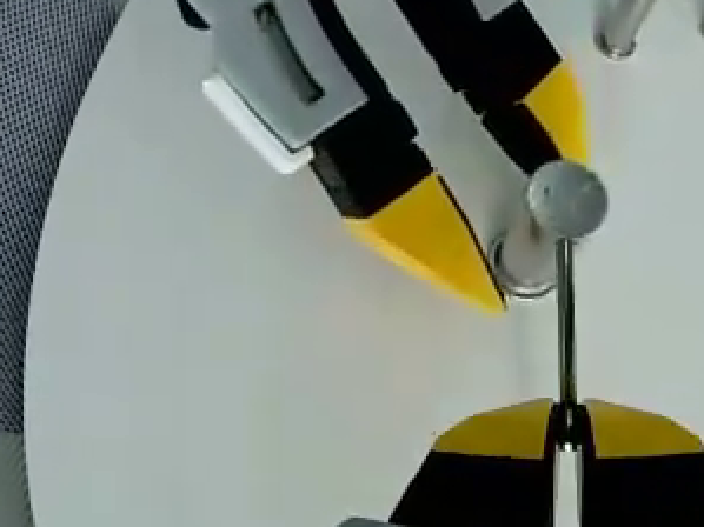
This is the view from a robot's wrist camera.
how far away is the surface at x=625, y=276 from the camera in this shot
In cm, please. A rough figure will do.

about 16 cm

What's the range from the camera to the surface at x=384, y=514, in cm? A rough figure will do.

about 15 cm

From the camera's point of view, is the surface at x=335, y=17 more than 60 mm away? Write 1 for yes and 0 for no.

1

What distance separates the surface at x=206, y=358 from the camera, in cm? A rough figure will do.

about 18 cm

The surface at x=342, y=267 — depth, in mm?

about 176 mm

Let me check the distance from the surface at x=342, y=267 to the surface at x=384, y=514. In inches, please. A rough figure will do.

about 3 in

